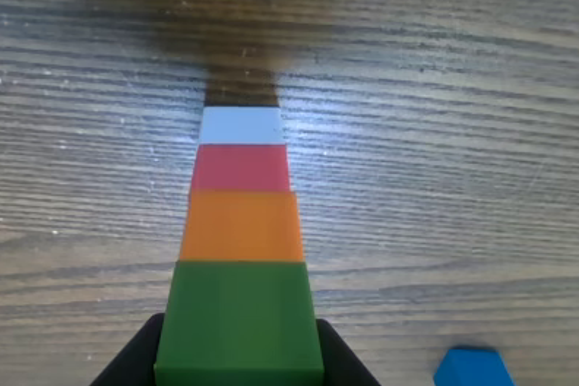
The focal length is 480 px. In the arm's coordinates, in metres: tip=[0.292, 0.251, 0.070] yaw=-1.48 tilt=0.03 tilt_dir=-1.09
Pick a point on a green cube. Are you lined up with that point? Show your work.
Green cube: pixel (239, 316)
Going straight down, the gripper lands at: (241, 337)
Gap right in the image ≈ 0.001 m
Gap up in the image ≈ 0.012 m
Image right, in the arm's axes = (cos(yaw), sin(yaw)) = (cos(-1.48), sin(-1.48)) = (0.091, -0.996)
Image up, in the arm's axes = (-sin(yaw), cos(yaw)) = (0.996, 0.091)
Move = gap right * image right + gap up * image up = 0.001 * (0.091, -0.996) + 0.012 * (0.996, 0.091) = (0.012, 0.000) m
Target = tip + move = (0.292, 0.251) + (0.012, 0.000) = (0.304, 0.251) m
Distance to move = sqrt(0.012^2 + 0.000^2) = 0.012 m
Lined up (within 0.02 m)? 0.012 < 0.02, so yes
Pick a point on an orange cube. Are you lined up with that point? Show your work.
Orange cube: pixel (239, 225)
Going straight down, the gripper lands at: (241, 337)
Gap right in the image ≈ 0.000 m
Gap up in the image ≈ 0.014 m
Image right, in the arm's axes = (cos(yaw), sin(yaw)) = (cos(-1.48), sin(-1.48)) = (0.091, -0.996)
Image up, in the arm's axes = (-sin(yaw), cos(yaw)) = (0.996, 0.091)
Move = gap right * image right + gap up * image up = 0.000 * (0.091, -0.996) + 0.014 * (0.996, 0.091) = (0.014, 0.001) m
Target = tip + move = (0.292, 0.251) + (0.014, 0.001) = (0.306, 0.252) m
Distance to move = sqrt(0.014^2 + 0.001^2) = 0.014 m
Lined up (within 0.02 m)? 0.014 < 0.02, so yes
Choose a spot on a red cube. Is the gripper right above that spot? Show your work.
Red cube: pixel (241, 167)
Going straight down, the gripper lands at: (241, 337)
Gap right in the image ≈ 0.000 m
Gap up in the image ≈ 0.014 m
Image right, in the arm's axes = (cos(yaw), sin(yaw)) = (cos(-1.48), sin(-1.48)) = (0.091, -0.996)
Image up, in the arm's axes = (-sin(yaw), cos(yaw)) = (0.996, 0.091)
Move = gap right * image right + gap up * image up = 0.000 * (0.091, -0.996) + 0.014 * (0.996, 0.091) = (0.014, 0.001) m
Target = tip + move = (0.292, 0.251) + (0.014, 0.001) = (0.306, 0.252) m
Distance to move = sqrt(0.014^2 + 0.001^2) = 0.014 m
Lined up (within 0.02 m)? 0.014 < 0.02, so yes
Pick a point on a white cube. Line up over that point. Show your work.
White cube: pixel (241, 125)
Going straight down, the gripper lands at: (241, 337)
Gap right in the image ≈ -0.001 m
Gap up in the image ≈ 0.014 m
Image right, in the arm's axes = (cos(yaw), sin(yaw)) = (cos(-1.48), sin(-1.48)) = (0.091, -0.996)
Image up, in the arm's axes = (-sin(yaw), cos(yaw)) = (0.996, 0.091)
Move = gap right * image right + gap up * image up = -0.001 * (0.091, -0.996) + 0.014 * (0.996, 0.091) = (0.014, 0.002) m
Target = tip + move = (0.292, 0.251) + (0.014, 0.002) = (0.306, 0.253) m
Distance to move = sqrt(0.014^2 + 0.002^2) = 0.014 m
Lined up before moving (within 0.02 m)? 0.014 < 0.02, so yes
